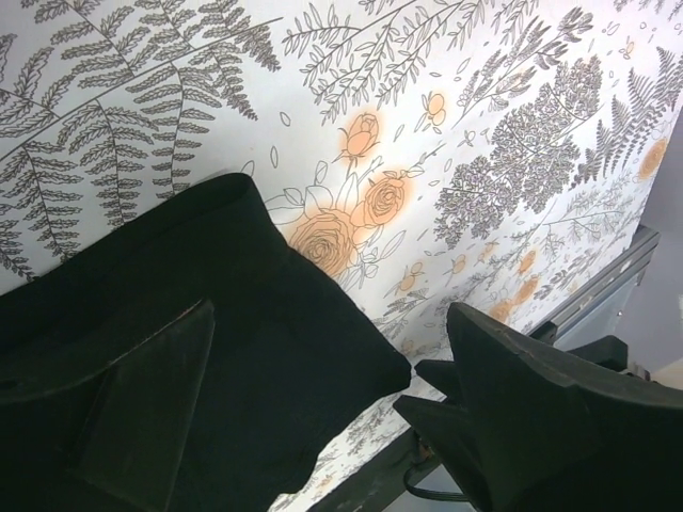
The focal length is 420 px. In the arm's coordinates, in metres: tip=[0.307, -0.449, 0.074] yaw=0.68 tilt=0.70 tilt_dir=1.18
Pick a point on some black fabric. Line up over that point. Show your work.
Black fabric: at (247, 332)
Going straight down, the gripper lands at: (274, 261)
Offset right in the image ≈ -0.013 m
Offset up in the image ≈ -0.040 m
Image right, in the arm's axes = (cos(yaw), sin(yaw)) = (cos(0.68), sin(0.68)) = (0.778, 0.629)
Image up, in the arm's axes = (-sin(yaw), cos(yaw)) = (-0.629, 0.778)
Move = offset right × image right + offset up × image up = -0.013 × (0.778, 0.629) + (-0.040) × (-0.629, 0.778) = (0.015, -0.039) m
New position = tip + move = (0.307, -0.449) + (0.015, -0.039) = (0.322, -0.488) m
Length of the move = √(0.015² + (-0.039)²) = 0.042 m
Lined up before moving (within 0.02 m)? 0.042 ≥ 0.02, so no
